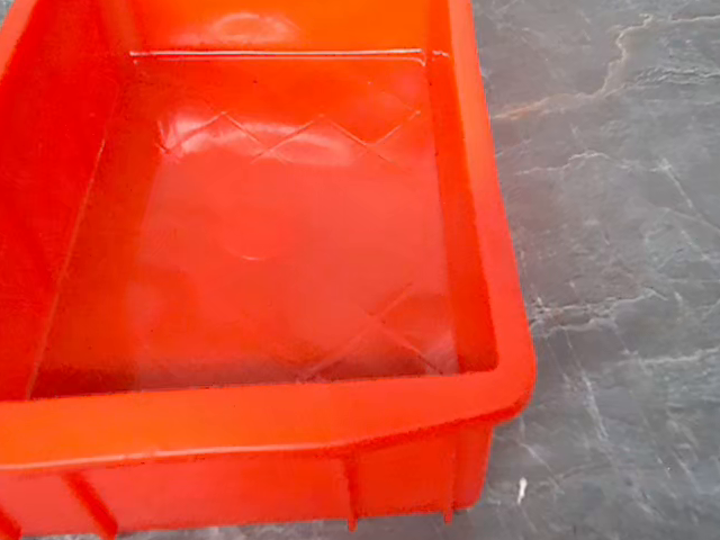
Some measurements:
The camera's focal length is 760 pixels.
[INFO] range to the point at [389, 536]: 18 cm
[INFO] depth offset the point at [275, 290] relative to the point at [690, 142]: -4 cm
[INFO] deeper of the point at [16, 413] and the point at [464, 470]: the point at [464, 470]
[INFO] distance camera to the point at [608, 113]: 28 cm
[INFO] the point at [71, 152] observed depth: 24 cm
